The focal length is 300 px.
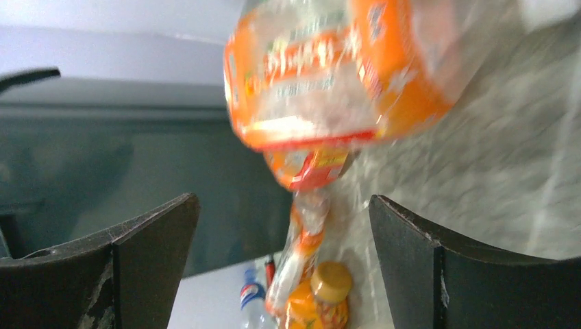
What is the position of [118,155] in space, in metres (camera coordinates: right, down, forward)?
(-0.183, -0.008, 0.304)

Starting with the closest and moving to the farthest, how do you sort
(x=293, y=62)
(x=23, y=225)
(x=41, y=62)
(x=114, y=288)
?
(x=114, y=288), (x=293, y=62), (x=23, y=225), (x=41, y=62)

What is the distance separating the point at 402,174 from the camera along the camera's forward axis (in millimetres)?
231

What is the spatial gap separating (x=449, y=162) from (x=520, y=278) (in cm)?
15.5

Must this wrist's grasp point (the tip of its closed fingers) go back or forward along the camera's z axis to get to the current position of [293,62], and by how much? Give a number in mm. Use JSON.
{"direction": "forward", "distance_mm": 24}

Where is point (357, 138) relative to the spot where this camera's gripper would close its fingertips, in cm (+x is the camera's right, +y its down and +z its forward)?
(3.9, -3.2, 1.0)

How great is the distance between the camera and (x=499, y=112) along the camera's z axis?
15.8cm

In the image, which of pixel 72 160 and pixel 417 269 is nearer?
pixel 417 269

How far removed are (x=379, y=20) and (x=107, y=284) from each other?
0.448 feet

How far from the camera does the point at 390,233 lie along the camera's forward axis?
0.116 m

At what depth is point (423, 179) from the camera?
21.2 centimetres

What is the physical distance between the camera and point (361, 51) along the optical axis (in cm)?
13.8

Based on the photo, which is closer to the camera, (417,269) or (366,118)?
(417,269)

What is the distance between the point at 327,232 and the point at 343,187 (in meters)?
0.071

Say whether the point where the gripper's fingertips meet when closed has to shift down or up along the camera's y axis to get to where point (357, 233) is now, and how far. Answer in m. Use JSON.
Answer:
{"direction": "down", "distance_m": 0.051}

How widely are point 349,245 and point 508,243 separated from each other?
0.561ft

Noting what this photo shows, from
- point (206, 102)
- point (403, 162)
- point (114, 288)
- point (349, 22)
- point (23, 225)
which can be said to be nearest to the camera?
point (114, 288)

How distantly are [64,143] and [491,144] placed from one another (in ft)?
1.145

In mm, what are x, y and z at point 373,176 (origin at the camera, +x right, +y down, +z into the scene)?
(70, 12, 266)

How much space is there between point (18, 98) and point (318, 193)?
1.040ft

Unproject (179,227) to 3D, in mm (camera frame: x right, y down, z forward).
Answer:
(-50, 27, 126)

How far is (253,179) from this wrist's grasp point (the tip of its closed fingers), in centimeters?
23.7

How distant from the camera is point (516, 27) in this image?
0.484 feet

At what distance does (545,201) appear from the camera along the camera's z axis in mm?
141

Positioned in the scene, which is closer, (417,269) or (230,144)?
(417,269)

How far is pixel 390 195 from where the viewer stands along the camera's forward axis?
0.809 feet

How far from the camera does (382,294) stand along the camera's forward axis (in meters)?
0.265
